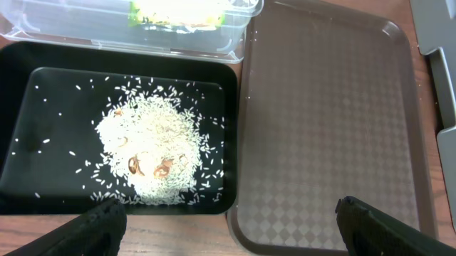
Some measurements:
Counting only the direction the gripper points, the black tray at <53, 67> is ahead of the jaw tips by 227 mm.
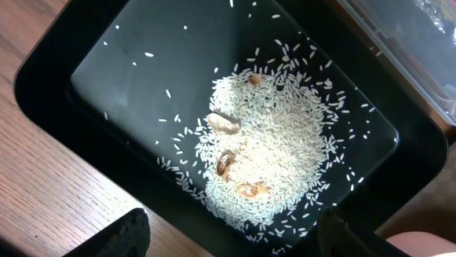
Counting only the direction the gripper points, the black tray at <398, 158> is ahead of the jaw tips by 120 mm.
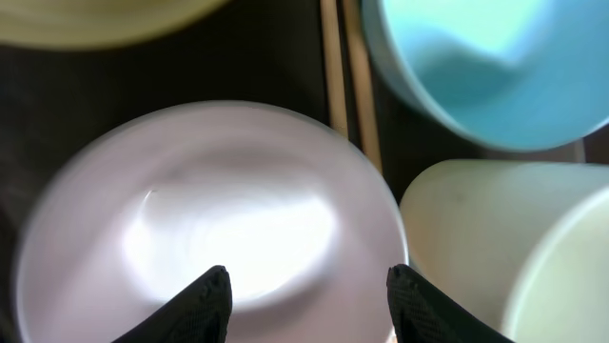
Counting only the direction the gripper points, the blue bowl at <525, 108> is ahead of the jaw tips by 62 mm.
